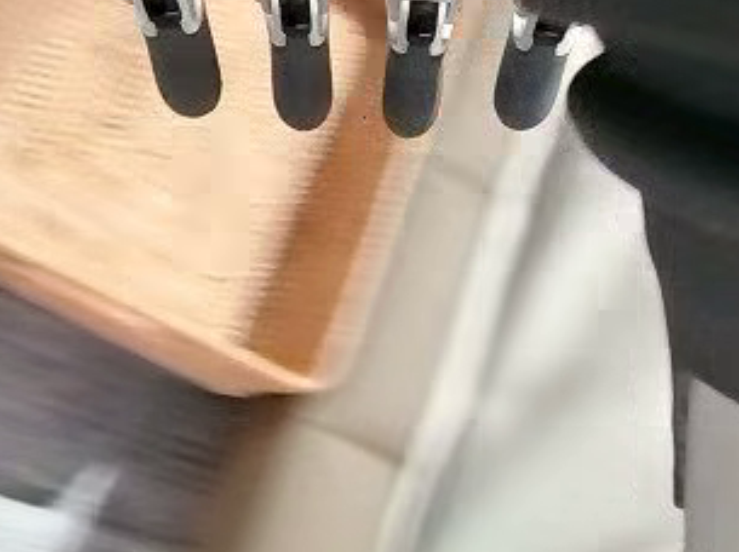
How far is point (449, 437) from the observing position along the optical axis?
47.2 cm

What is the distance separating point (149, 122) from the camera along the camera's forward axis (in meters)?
0.522

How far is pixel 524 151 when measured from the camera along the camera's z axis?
1.815ft

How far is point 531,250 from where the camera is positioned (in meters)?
0.524

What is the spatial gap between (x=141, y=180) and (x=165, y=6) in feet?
1.268

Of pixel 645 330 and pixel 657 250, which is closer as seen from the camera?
pixel 657 250

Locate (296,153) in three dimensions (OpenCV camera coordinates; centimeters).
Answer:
(-5.6, -9.5, 58.0)

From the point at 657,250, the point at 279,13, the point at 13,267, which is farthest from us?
the point at 13,267

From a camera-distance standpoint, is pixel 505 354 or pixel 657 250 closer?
pixel 657 250

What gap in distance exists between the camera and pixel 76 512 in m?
0.589

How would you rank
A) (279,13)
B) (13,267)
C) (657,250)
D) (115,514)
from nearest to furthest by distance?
(657,250) < (279,13) < (13,267) < (115,514)

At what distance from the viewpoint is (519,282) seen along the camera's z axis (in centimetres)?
51.4

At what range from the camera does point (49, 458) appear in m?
0.583

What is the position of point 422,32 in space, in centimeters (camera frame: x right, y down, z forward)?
(1.1, -5.1, 15.8)

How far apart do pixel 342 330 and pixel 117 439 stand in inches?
10.34

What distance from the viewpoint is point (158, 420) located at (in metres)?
0.632

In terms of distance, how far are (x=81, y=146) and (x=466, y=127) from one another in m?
0.266

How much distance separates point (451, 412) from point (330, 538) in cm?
10.7

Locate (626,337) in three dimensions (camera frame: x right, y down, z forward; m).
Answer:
(0.149, 0.036, 0.447)

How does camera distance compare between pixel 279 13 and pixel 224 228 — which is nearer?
pixel 279 13

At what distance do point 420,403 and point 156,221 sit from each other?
217 mm

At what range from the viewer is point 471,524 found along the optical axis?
0.430m

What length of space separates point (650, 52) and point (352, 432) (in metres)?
0.413
